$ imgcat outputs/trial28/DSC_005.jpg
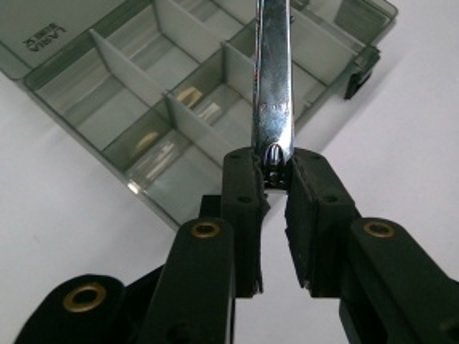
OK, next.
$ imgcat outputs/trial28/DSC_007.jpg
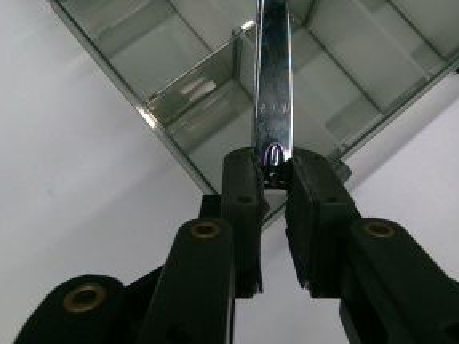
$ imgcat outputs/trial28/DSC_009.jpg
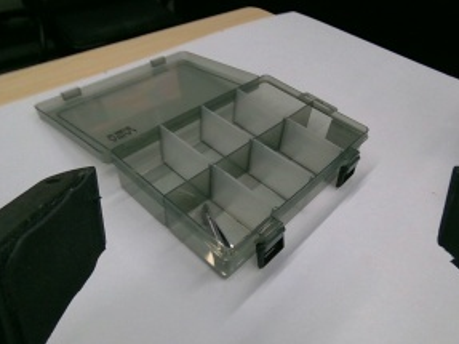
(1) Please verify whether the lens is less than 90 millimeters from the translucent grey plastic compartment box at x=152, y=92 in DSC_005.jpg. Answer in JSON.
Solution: {"estimate": false}
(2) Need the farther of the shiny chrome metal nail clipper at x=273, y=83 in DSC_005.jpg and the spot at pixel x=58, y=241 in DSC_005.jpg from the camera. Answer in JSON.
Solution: {"estimate": "spot at pixel x=58, y=241 in DSC_005.jpg"}
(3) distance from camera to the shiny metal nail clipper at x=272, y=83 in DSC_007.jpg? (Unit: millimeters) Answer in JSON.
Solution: {"estimate_mm": 95}
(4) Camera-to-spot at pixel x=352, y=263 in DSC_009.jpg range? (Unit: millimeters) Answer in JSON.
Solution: {"estimate_mm": 263}
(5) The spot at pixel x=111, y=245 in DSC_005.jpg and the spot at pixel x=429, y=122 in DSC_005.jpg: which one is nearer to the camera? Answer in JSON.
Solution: {"estimate": "spot at pixel x=111, y=245 in DSC_005.jpg"}
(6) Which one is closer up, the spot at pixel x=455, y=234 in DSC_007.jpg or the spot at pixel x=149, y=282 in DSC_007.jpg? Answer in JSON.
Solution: {"estimate": "spot at pixel x=149, y=282 in DSC_007.jpg"}
